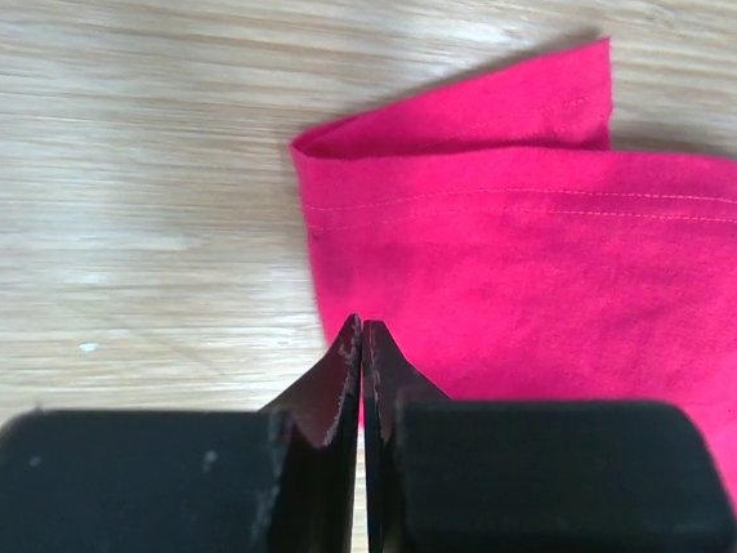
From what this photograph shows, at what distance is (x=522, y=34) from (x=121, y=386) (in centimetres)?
17.3

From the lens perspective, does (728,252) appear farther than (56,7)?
Yes

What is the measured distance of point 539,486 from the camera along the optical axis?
0.103 feet

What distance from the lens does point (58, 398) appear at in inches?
6.91

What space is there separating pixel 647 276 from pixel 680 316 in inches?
0.71

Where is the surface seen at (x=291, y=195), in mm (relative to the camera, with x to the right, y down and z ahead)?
(-23, -25, 154)

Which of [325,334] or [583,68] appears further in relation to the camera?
[325,334]

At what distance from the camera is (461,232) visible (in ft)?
0.537

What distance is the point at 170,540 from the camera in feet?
0.097

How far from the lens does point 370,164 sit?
15.0 centimetres

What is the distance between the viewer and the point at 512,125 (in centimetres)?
15.1

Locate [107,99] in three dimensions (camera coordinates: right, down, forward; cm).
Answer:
(-6.9, -4.6, 13.2)

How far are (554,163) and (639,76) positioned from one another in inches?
1.51

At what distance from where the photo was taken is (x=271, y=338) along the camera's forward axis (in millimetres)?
179

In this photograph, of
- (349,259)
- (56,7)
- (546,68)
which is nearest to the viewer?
(56,7)

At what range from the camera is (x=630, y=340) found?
0.552ft

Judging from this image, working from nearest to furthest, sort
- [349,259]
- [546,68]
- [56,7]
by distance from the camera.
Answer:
[56,7] < [546,68] < [349,259]

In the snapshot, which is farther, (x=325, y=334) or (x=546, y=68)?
(x=325, y=334)

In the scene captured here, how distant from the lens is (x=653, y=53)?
152mm

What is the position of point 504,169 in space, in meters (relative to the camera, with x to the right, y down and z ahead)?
(0.042, -0.033, 0.156)

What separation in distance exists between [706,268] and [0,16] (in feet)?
0.685

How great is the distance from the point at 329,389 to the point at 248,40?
0.308ft
